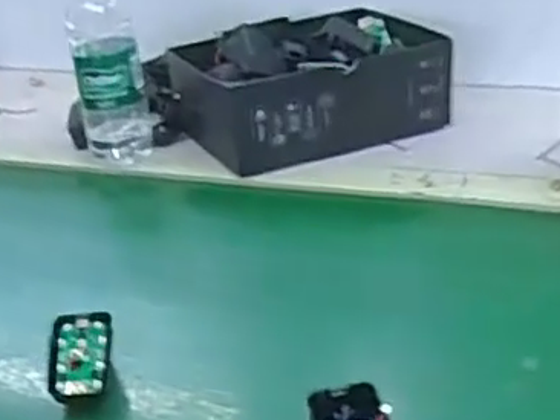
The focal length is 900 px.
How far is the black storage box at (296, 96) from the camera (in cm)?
93.6
